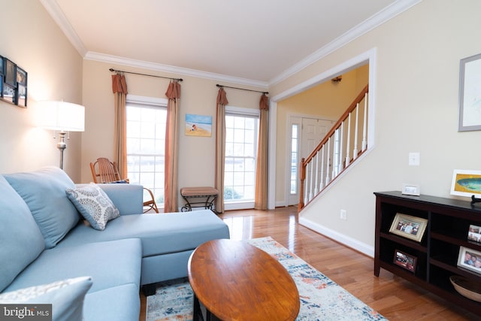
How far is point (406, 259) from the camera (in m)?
1.819
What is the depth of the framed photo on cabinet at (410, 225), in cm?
181.1
